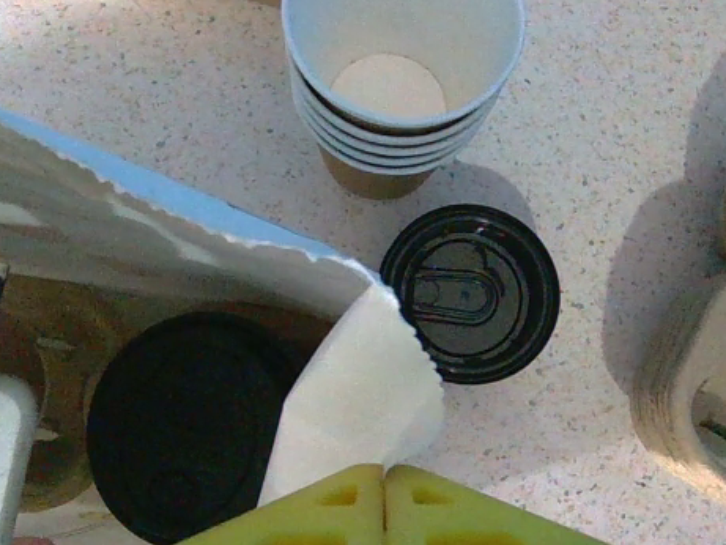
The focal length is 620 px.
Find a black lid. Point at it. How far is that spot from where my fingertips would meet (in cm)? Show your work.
Where the fingertips would meet: pixel (384, 496), depth ≈ 9.3 cm
Black lid: pixel (473, 278), depth ≈ 32.2 cm
Forward = object depth − fingertip depth = 32.2 − 9.3 = 22.9 cm
Right of the fingertips ≈ 4.9 cm
Down from the fingertips ≈ -2.9 cm
Total distance = √(forward² + right² + down²) = √(22.9² + 4.9² + (-2.9)²) = 23.6 cm
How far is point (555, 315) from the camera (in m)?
0.302
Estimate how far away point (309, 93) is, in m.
0.230
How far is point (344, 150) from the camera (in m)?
0.253
